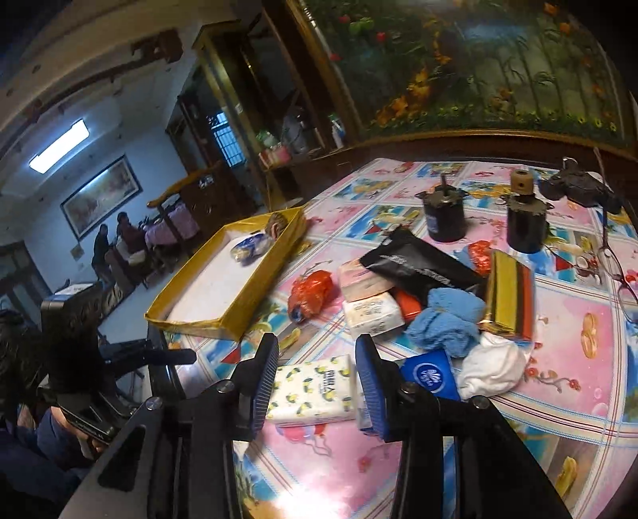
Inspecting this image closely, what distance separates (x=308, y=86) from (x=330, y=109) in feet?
0.84

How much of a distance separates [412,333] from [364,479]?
0.398 feet

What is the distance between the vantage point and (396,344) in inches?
8.52

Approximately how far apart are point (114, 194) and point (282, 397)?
5.60 metres

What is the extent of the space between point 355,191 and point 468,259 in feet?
1.40

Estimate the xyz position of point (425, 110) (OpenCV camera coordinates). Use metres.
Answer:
(0.632, -0.941, 1.060)

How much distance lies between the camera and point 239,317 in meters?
0.31

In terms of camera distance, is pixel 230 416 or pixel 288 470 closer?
pixel 230 416

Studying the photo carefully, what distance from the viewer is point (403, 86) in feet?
3.38

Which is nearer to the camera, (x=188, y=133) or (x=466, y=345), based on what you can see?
(x=466, y=345)

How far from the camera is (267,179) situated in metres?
2.35

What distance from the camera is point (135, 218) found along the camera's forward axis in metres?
3.98

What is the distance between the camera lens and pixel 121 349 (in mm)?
202

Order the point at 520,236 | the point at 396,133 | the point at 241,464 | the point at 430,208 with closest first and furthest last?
the point at 241,464 < the point at 520,236 < the point at 430,208 < the point at 396,133

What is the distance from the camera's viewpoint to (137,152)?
11.989 feet

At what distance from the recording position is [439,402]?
69mm

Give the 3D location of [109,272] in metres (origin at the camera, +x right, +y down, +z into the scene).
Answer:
(-3.848, -0.069, 3.392)
